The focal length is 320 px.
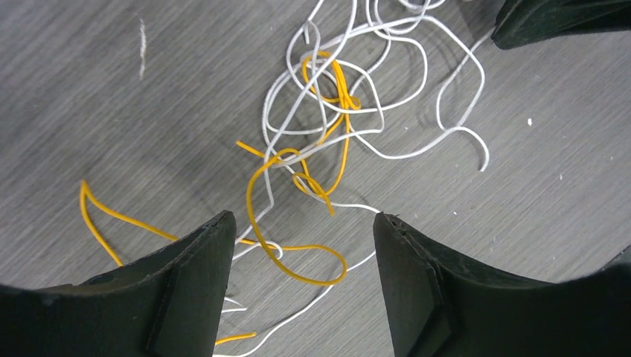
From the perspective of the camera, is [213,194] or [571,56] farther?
[571,56]

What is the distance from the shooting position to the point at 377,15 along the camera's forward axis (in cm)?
17.0

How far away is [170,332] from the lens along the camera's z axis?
3.07 inches

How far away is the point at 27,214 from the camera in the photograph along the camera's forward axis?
15.7 cm

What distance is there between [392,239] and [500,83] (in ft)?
0.492

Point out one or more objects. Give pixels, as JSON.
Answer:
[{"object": "yellow-and-white cables", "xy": [344, 97]}]

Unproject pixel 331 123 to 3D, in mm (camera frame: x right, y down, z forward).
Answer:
(9, -31, 179)

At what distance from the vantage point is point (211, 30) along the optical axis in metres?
0.152

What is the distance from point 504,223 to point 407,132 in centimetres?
12.0

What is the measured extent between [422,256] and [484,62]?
15.9cm

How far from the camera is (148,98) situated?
0.154 meters

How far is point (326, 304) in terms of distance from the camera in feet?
0.742

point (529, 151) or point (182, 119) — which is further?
point (529, 151)

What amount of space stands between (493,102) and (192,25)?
18.4cm

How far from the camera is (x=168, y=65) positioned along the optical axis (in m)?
0.152

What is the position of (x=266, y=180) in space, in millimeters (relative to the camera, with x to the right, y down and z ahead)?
(-28, 1, 183)

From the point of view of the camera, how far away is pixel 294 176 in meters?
0.184

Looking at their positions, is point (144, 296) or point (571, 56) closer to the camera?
point (144, 296)
